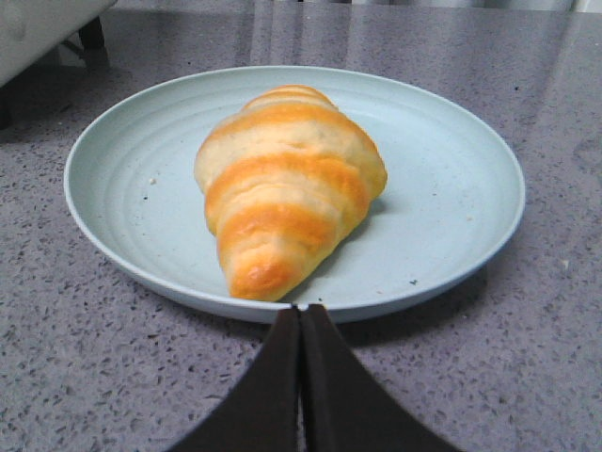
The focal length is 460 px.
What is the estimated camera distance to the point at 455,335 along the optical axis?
0.550ft

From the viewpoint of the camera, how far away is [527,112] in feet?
1.055

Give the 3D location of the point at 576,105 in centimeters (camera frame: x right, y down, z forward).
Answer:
(19.5, -7.9, 33.4)

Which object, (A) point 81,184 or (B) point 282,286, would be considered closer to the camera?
(B) point 282,286

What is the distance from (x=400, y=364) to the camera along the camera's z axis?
157mm

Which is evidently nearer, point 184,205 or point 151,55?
point 184,205

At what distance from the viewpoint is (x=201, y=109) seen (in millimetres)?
278

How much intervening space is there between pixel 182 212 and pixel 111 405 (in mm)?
93

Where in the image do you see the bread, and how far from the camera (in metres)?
(281, 192), 0.172 metres

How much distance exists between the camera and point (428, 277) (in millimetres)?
186

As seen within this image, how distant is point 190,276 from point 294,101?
0.280ft

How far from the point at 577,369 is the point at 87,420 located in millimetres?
159

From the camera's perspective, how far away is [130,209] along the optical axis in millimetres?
211

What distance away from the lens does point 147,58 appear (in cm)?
37.6

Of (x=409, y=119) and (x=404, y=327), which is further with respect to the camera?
(x=409, y=119)

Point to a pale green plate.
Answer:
(451,207)

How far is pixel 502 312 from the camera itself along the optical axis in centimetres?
17.7

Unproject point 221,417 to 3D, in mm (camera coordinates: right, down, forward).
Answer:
(-12, 30, 69)

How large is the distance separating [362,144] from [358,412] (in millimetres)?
138
